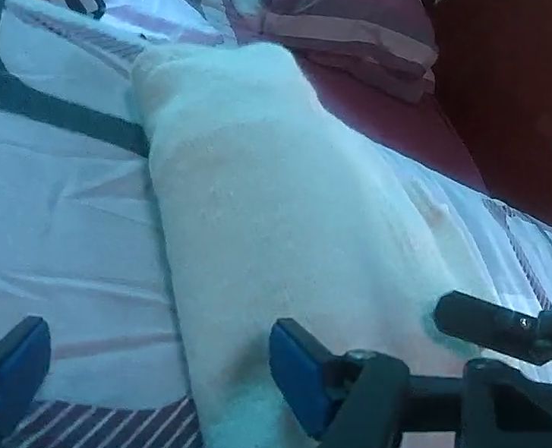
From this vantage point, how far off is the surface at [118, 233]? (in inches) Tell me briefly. The z-distance from the camera to the surface at [118, 233] is 8.3 in.
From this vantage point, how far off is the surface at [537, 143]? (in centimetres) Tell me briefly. Along the camera's viewing axis, the surface at [537, 143] is 130.3 cm out.
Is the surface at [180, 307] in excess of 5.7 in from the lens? Yep
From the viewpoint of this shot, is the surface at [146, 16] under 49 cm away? Nope
